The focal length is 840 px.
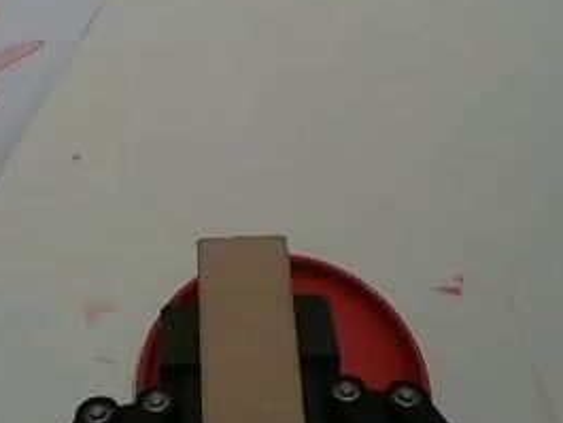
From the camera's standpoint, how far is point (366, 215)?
0.239 metres

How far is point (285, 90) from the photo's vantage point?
0.257 metres

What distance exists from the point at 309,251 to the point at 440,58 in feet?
0.287

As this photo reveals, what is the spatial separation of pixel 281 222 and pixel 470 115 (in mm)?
74

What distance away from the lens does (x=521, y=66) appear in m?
0.277

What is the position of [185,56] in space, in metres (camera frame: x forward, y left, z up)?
(0.258, 0.030, 0.049)

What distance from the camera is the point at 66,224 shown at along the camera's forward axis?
0.727 ft

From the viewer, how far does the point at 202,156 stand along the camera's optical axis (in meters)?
0.241

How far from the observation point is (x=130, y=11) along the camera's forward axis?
0.262 metres

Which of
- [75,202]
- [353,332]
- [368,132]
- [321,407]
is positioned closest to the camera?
[321,407]

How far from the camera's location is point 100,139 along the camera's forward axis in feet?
0.779

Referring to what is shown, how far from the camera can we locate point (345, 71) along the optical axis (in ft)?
0.869

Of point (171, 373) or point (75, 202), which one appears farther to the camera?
point (75, 202)

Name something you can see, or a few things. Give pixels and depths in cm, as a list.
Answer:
- stamp (249,366): 14.7 cm

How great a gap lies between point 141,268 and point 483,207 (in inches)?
3.93

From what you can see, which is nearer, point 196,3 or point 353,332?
point 353,332

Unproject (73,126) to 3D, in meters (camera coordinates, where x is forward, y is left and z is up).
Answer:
(0.238, 0.060, 0.025)

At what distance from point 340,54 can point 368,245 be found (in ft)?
0.225
